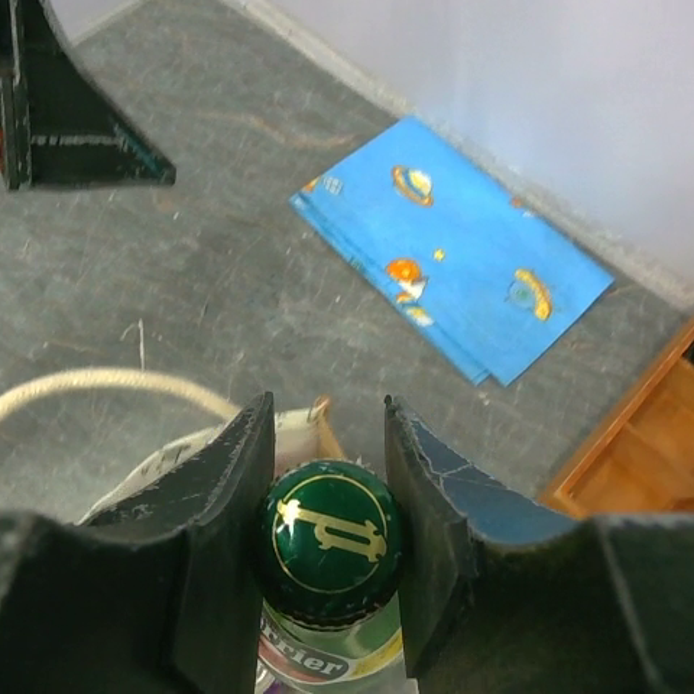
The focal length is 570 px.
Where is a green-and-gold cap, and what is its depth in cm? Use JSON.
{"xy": [330, 542], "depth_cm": 9.8}
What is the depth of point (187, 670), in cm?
6.3
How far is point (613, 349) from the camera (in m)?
0.535
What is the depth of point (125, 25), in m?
0.691
